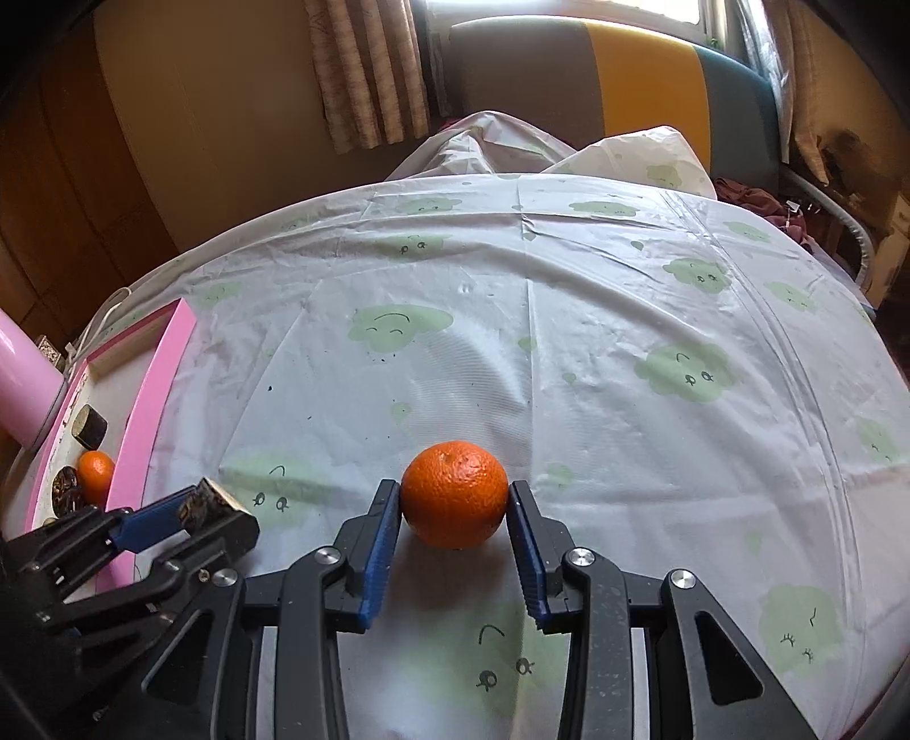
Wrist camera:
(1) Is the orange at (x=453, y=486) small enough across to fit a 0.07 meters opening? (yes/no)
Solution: yes
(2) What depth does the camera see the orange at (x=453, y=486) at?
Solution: Its depth is about 0.108 meters.
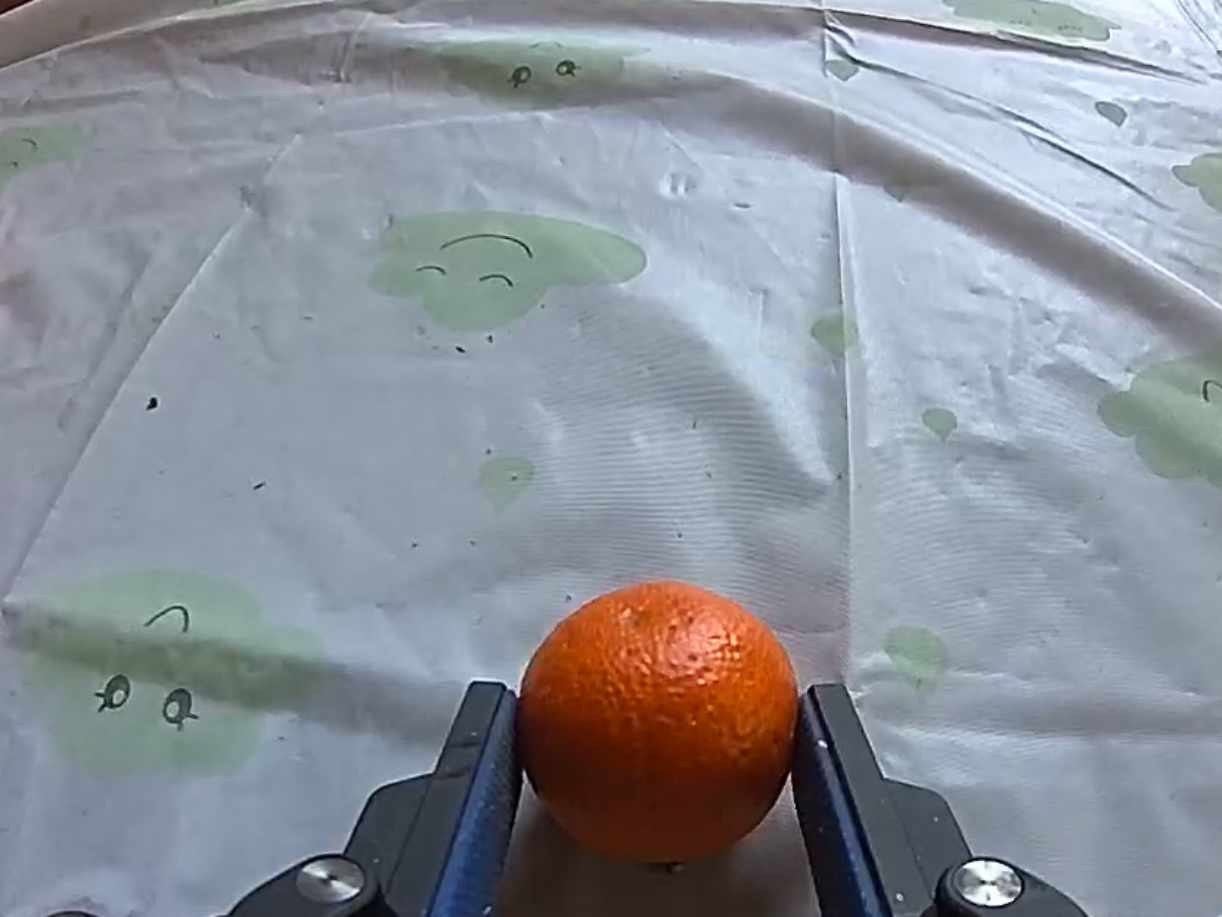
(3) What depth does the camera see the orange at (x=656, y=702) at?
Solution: Its depth is about 0.108 meters.
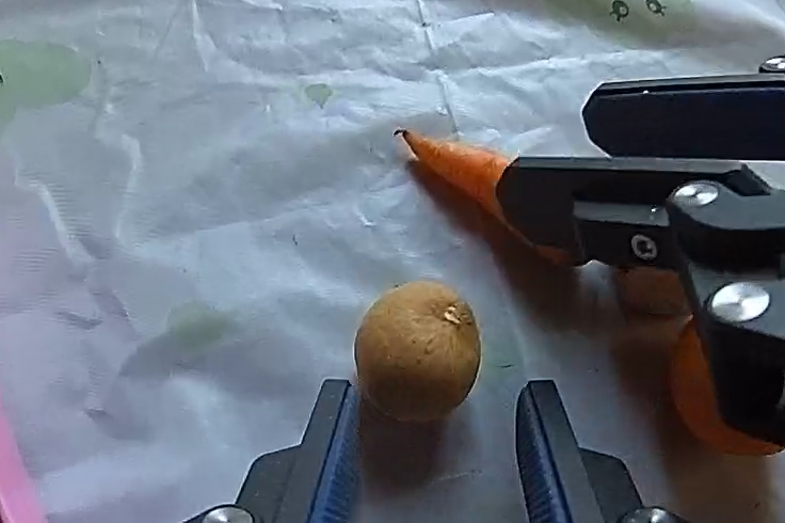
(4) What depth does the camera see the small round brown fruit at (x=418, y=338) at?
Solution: Its depth is about 0.121 meters.
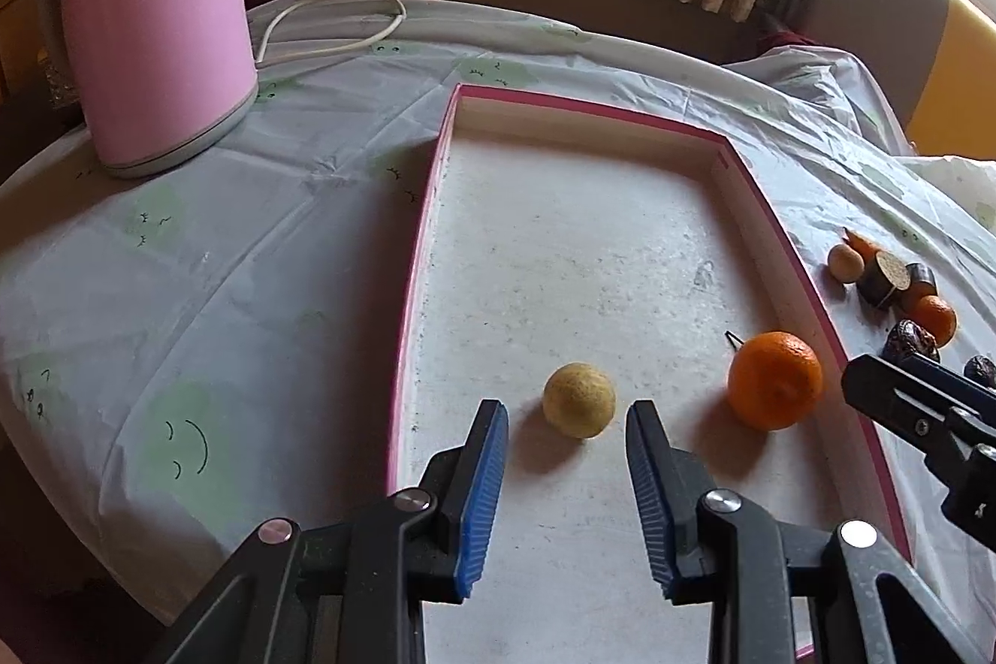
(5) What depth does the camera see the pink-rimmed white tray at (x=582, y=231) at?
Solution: Its depth is about 0.240 meters.
